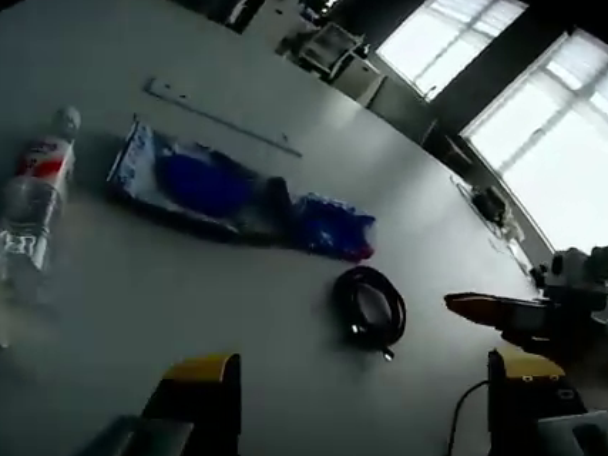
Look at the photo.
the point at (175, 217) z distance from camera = 10.8 inches
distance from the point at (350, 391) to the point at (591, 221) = 91.4 inches
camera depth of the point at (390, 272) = 17.3 inches
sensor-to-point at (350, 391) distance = 10.0 inches
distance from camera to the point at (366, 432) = 9.0 inches
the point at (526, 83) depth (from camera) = 79.9 inches
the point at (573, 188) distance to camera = 62.6 inches
